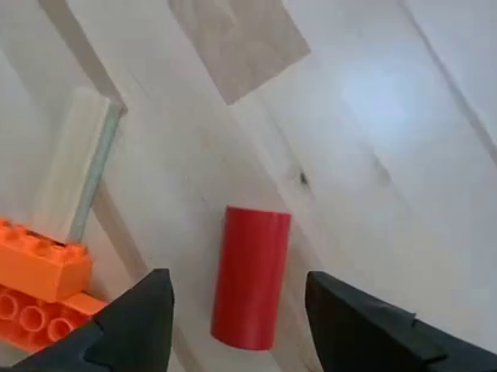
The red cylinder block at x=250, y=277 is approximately 3 centimetres in width.
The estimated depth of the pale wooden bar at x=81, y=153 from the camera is 20 centimetres.
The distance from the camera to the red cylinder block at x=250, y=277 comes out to 16 centimetres.
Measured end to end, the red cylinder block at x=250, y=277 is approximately 6 centimetres.
